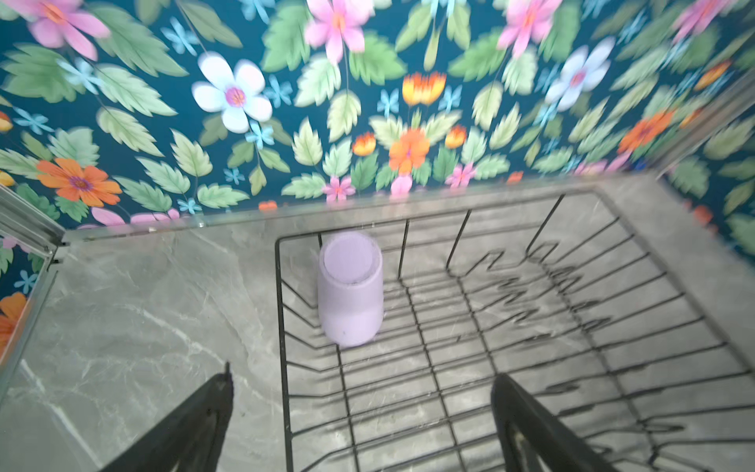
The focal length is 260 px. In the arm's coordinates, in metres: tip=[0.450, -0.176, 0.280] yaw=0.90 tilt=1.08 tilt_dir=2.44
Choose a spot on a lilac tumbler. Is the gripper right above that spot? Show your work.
Lilac tumbler: at (351, 294)
Where the gripper would land: (346, 424)
Offset right in the image ≈ -0.001 m
Offset up in the image ≈ 0.087 m
Image right, in the arm's axes = (cos(yaw), sin(yaw)) = (cos(0.90), sin(0.90)) = (0.622, 0.783)
Image up, in the arm's axes = (-sin(yaw), cos(yaw)) = (-0.783, 0.622)
Move = offset right × image right + offset up × image up = -0.001 × (0.622, 0.783) + 0.087 × (-0.783, 0.622) = (-0.069, 0.053) m
New position = tip + move = (0.450, -0.176) + (-0.069, 0.053) = (0.381, -0.123) m
Length of the move = √((-0.069)² + 0.053²) = 0.087 m
Lined up (within 0.02 m)? 0.087 ≥ 0.02, so no
